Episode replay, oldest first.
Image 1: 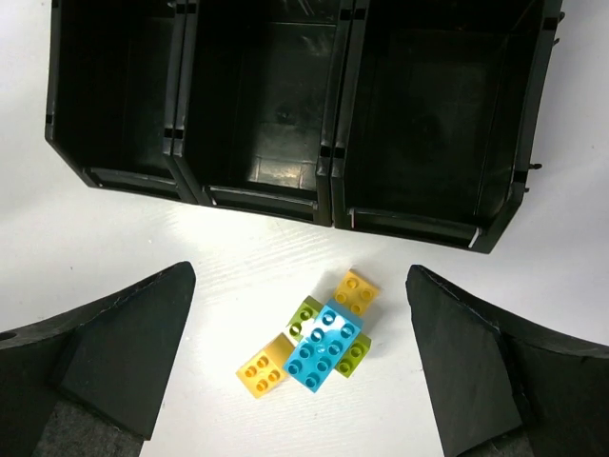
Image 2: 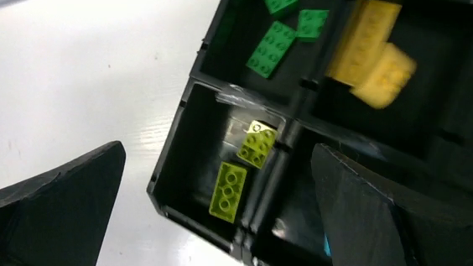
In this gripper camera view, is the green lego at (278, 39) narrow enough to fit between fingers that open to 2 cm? no
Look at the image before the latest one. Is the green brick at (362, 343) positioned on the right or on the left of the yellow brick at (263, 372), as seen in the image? right
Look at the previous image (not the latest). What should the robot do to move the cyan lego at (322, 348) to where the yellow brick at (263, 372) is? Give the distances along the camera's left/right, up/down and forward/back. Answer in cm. left 5.2; down 4.3; forward 6.5
